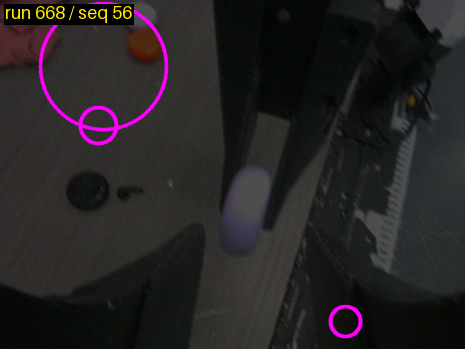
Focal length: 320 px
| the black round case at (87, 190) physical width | 5 centimeters. |
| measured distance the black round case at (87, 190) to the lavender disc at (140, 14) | 28 centimeters. |
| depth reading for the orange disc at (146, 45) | 45 centimeters. |
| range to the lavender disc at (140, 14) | 46 centimeters. |
